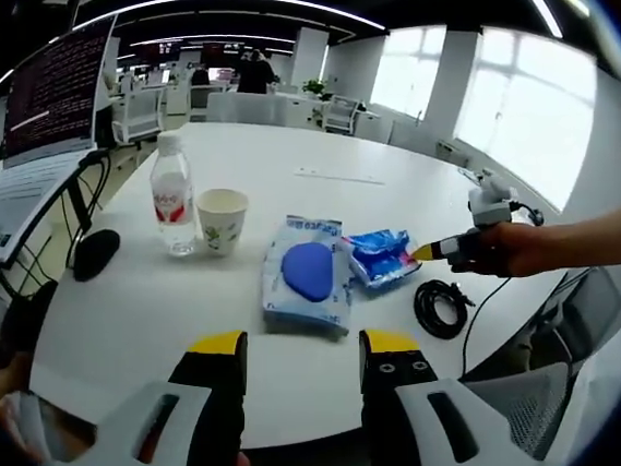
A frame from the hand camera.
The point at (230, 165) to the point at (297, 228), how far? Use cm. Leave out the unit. 33
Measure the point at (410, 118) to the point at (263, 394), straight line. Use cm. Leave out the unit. 408
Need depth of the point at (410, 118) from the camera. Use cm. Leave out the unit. 325
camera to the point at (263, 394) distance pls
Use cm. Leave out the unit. 18
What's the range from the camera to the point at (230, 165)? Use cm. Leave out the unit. 59
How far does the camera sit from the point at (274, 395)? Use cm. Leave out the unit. 19
